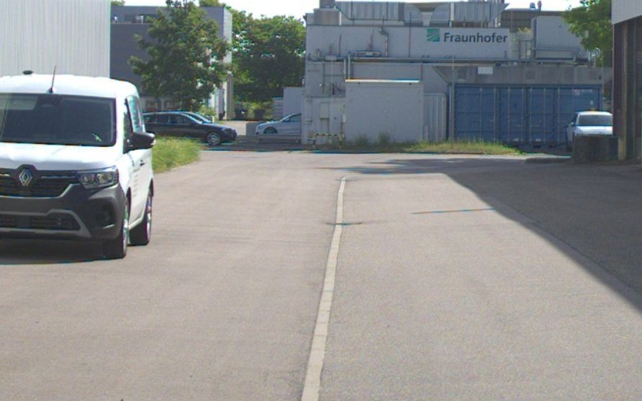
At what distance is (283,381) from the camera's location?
1450 centimetres

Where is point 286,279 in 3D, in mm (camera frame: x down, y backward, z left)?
(700, -22295, 312)

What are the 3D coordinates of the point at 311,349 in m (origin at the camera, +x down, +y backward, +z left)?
(0.98, -16.42, 0.06)

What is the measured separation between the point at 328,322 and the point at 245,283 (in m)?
3.33

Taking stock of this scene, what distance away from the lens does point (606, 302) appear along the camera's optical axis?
63.7ft

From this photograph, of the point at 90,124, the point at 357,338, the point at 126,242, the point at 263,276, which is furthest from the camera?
the point at 90,124

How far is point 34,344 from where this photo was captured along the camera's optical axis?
16.0 meters

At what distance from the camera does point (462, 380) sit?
14.4m

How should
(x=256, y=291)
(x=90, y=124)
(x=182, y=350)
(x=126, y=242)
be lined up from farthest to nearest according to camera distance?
1. (x=90, y=124)
2. (x=126, y=242)
3. (x=256, y=291)
4. (x=182, y=350)

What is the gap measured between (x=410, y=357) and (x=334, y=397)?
2.02 meters

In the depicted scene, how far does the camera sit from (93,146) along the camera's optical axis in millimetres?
24347

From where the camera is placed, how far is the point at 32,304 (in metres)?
18.8

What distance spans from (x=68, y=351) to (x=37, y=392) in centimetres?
210

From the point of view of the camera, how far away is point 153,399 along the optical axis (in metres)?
13.4

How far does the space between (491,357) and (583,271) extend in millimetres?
7484

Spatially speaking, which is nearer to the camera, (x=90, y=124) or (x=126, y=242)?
(x=126, y=242)

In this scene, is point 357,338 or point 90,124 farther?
point 90,124

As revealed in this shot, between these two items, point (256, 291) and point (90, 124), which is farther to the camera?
point (90, 124)

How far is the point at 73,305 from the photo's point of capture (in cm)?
1898

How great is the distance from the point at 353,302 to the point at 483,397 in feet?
21.7

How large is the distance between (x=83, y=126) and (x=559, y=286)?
7009mm

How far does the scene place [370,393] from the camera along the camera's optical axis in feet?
46.0

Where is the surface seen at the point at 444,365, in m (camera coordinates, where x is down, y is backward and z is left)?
(1.00, -15.24, -0.76)
